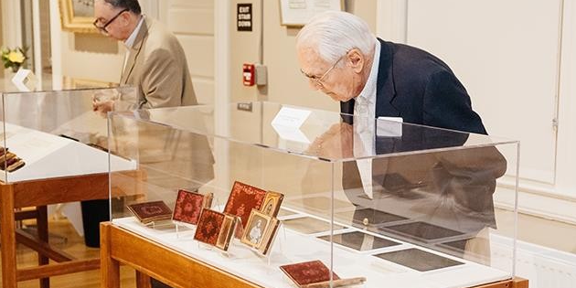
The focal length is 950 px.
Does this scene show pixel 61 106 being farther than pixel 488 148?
Yes

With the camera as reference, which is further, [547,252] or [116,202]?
[547,252]

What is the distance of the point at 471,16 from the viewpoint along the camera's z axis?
430 cm

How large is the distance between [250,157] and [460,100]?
75 cm

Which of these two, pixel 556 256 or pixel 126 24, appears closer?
pixel 556 256

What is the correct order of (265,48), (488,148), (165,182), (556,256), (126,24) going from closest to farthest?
1. (488,148)
2. (165,182)
3. (556,256)
4. (126,24)
5. (265,48)

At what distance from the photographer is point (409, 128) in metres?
2.62

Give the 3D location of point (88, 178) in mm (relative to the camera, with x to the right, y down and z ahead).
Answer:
(-889, 155, 4209)

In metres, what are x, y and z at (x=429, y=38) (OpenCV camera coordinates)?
(0.67, -0.50, 4.54)

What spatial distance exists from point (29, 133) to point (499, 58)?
2.13 meters

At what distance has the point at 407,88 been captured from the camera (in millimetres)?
2907

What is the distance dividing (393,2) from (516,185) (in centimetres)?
244

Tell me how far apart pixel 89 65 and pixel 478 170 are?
246 inches

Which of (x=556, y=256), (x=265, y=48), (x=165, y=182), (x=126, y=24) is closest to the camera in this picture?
(x=165, y=182)

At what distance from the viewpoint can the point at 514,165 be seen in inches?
93.0

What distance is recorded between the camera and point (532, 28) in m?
3.99

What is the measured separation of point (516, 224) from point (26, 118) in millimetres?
2579

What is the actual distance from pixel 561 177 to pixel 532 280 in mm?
438

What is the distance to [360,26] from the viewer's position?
2799 mm

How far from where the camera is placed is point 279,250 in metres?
2.41

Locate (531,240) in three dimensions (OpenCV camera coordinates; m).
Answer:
(1.03, 0.41, 4.04)

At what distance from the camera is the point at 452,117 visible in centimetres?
286

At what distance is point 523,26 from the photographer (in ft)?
13.2
